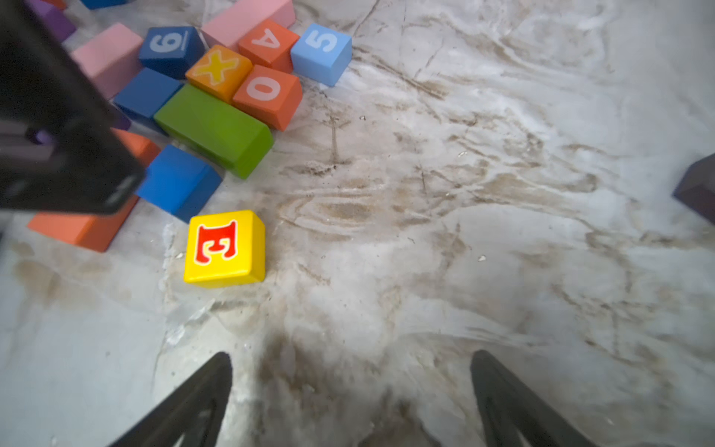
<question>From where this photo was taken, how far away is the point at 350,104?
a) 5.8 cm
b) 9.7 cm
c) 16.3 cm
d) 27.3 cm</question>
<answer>c)</answer>
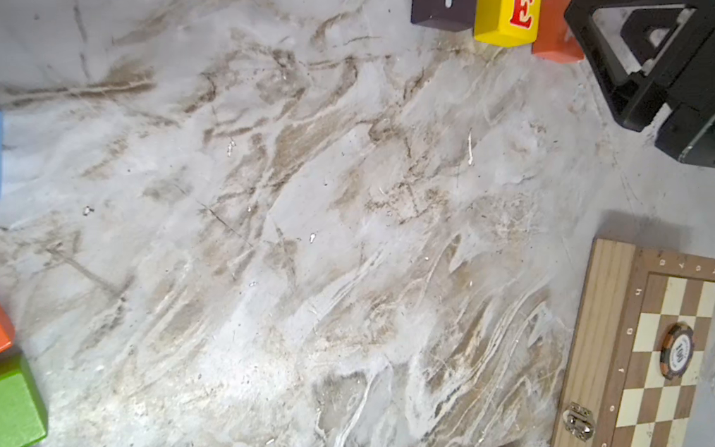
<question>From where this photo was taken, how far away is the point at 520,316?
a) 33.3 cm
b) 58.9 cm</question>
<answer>a)</answer>
